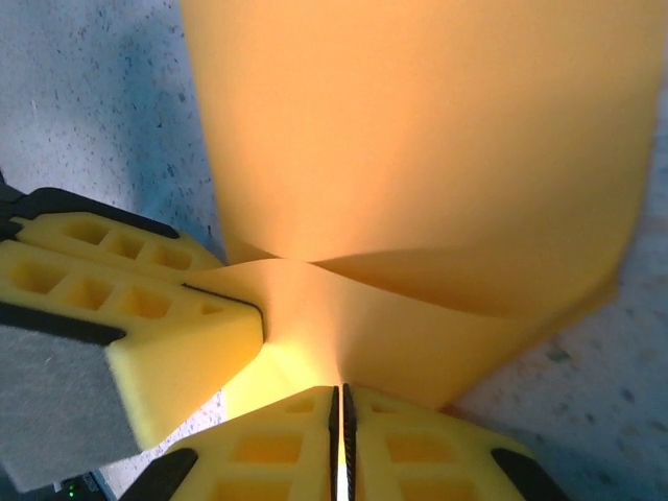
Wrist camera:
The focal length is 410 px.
how far away is the spot at pixel [474, 309] from the camera in this shot
About 7.1 cm.

how far away is the spot at pixel [139, 51] from the camera in this shot
About 14.1 cm.

how far away is the spot at pixel [546, 174] from the camera in this shot
About 5.9 cm.

how far away is the spot at pixel [179, 208] from the camera in this shot
About 14.3 cm.

how far away is the spot at pixel [14, 358] from the camera in this shot
About 7.8 cm.

how far away is the spot at pixel [249, 334] from the camera in this shot
About 10.7 cm.

how far away is the spot at pixel [600, 137] from the camera in this shot
About 5.3 cm.

How far does the spot at pixel [249, 334] sit from the spot at pixel [14, 358]?
About 4.9 cm.

